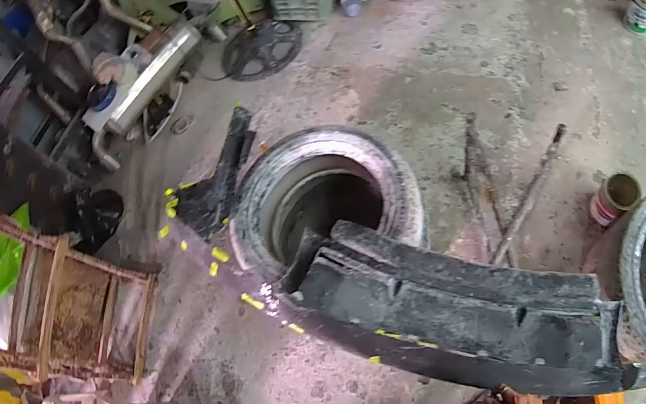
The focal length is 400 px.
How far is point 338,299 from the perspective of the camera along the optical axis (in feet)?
3.259

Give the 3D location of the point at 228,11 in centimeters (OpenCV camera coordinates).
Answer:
(-62.7, -117.4, 226.3)

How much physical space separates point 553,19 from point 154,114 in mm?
2365

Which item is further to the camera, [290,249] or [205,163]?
[205,163]

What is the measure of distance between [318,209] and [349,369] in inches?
27.65

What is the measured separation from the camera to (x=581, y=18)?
1.783m

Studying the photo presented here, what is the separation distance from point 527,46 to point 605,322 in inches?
59.70

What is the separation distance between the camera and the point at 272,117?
202.1 cm

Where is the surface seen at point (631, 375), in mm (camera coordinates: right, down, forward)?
(605, 359, 571)

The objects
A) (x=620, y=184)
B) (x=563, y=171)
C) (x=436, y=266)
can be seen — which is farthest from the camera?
(x=563, y=171)

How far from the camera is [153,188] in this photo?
2126 mm

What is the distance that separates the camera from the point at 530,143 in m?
1.556

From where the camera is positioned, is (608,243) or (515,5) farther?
(515,5)

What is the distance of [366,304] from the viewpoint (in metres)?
1.000

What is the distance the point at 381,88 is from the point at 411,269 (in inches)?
44.53

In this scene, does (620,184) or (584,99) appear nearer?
(620,184)

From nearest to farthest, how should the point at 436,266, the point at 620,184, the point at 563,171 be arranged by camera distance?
the point at 436,266 → the point at 620,184 → the point at 563,171

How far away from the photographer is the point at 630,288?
0.839m

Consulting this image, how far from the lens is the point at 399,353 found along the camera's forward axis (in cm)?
76.3

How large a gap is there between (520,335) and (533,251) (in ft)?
2.093

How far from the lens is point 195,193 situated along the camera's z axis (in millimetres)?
1204

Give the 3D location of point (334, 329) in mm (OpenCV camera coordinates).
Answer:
(20, 271, 827)

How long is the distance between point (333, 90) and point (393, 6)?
0.690m
